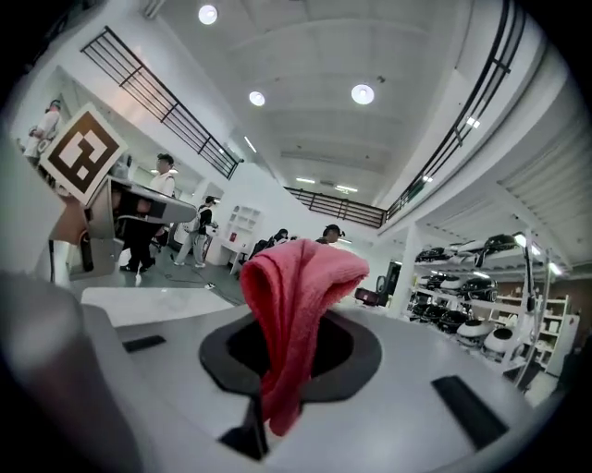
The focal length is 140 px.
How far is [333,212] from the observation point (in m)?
5.049

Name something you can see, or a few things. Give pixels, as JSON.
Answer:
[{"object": "cloth", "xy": [298, 309]}]

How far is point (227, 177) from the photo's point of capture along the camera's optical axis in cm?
445.1

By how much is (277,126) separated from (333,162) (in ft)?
9.381

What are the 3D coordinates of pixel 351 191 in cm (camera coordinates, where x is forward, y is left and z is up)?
(729.7, -310.8, 222.0)

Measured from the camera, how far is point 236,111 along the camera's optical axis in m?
3.808

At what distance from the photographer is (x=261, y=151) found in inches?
224.30

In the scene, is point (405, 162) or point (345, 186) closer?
point (405, 162)

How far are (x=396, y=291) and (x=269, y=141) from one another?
704.3cm

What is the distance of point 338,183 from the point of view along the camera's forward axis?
715.1cm

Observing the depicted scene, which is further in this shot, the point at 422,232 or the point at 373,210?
the point at 373,210

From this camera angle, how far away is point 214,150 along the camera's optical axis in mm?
3824

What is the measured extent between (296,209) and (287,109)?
3749 mm

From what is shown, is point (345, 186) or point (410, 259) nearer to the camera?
point (410, 259)

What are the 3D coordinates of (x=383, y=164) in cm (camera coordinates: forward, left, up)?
(483.0, -356.6, 272.6)

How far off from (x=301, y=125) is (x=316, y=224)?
3.982 metres

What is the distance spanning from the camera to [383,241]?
396.7 cm

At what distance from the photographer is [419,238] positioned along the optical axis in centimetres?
208.8
